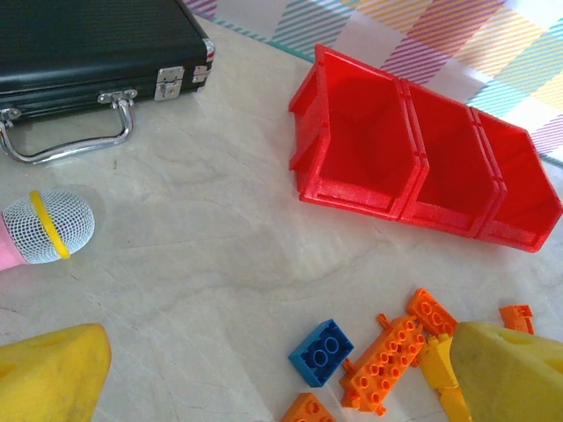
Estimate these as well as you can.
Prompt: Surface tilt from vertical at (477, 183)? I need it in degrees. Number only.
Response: 5

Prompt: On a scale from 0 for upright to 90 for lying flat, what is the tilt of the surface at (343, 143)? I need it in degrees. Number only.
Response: 89

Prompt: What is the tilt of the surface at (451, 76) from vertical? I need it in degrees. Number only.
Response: 2

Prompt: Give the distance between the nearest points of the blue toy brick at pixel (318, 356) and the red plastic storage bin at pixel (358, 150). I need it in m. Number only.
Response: 0.113

